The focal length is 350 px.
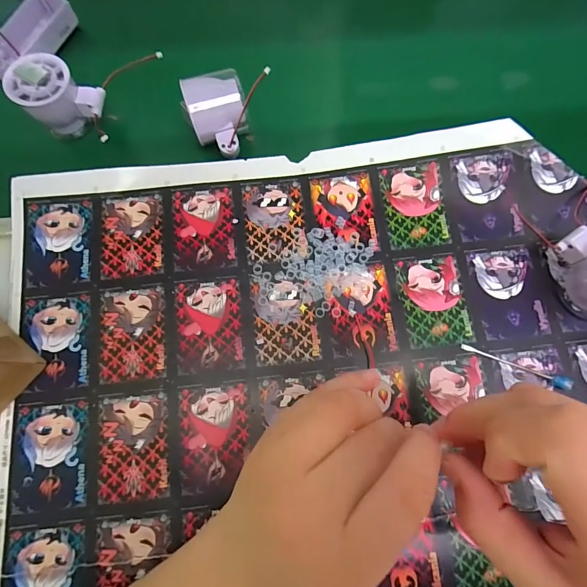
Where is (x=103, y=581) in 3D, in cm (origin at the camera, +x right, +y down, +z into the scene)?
(-14.2, 21.5, 26.3)

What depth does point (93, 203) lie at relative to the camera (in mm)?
337

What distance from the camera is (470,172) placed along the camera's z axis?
333 millimetres

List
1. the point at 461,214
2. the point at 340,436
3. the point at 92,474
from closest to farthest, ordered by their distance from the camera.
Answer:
the point at 340,436 → the point at 92,474 → the point at 461,214

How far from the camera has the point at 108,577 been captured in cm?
26.3

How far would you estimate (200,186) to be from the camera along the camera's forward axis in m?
0.341

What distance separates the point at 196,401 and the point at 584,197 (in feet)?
1.261

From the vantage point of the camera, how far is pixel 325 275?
31.9cm

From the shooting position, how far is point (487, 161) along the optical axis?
330 mm

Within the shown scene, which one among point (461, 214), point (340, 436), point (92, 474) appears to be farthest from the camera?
point (461, 214)

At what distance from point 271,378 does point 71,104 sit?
33.3 cm

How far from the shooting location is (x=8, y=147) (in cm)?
53.7

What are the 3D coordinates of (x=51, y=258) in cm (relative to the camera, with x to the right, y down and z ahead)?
(-22.5, -3.2, 32.6)

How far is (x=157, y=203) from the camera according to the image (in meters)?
0.336

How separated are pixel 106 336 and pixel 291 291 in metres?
0.167

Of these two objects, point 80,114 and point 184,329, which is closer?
point 184,329

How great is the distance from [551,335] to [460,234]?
116mm

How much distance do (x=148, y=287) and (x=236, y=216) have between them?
0.340ft

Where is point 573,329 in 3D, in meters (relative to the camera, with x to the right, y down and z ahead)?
(0.243, 0.031, 0.305)

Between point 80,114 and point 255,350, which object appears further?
point 80,114

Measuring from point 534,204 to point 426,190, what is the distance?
100 millimetres

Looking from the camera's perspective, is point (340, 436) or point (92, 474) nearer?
point (340, 436)

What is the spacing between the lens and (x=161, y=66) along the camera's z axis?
608 millimetres
